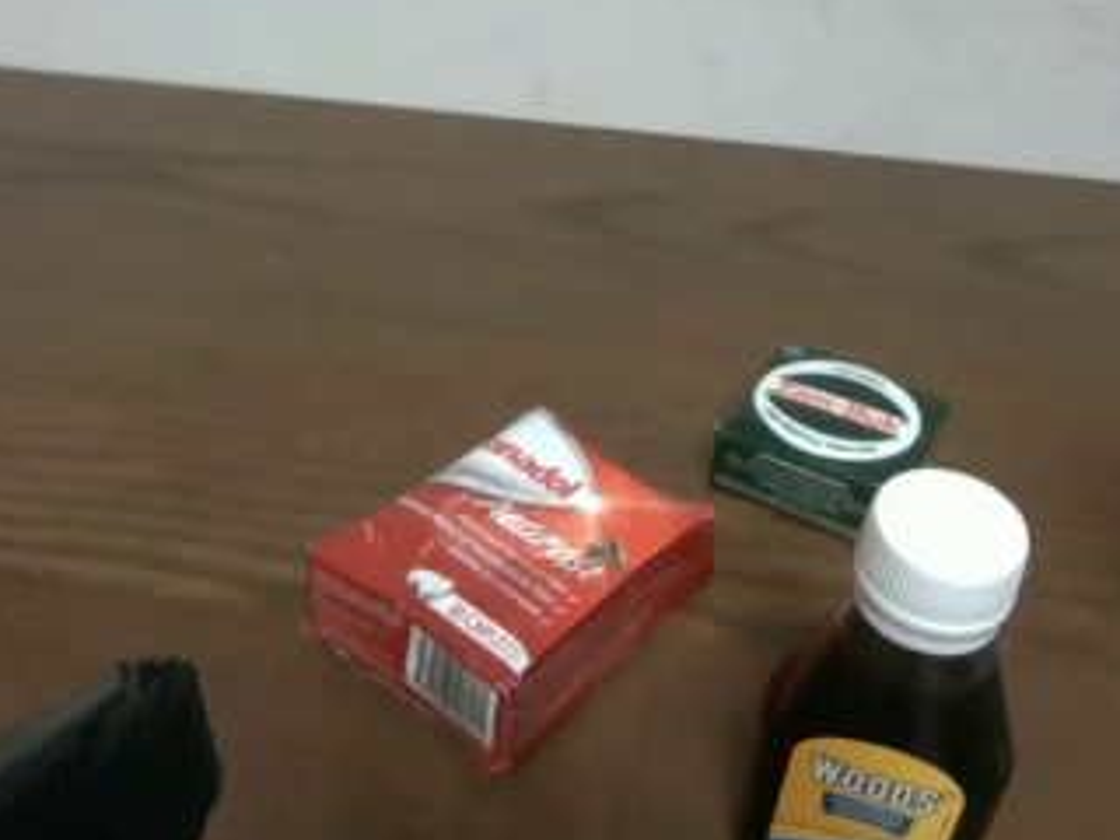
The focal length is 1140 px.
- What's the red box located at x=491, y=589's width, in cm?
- 8.1 centimeters.
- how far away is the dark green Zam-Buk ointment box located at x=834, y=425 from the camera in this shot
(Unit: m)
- 0.372 meters.
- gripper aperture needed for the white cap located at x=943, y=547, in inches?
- 1.1 inches.
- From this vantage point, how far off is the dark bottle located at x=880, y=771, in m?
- 0.222 meters.
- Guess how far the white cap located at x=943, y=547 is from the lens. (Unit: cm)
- 20.3 centimeters.
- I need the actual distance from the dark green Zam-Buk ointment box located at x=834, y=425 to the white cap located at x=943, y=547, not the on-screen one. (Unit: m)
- 0.169 meters.
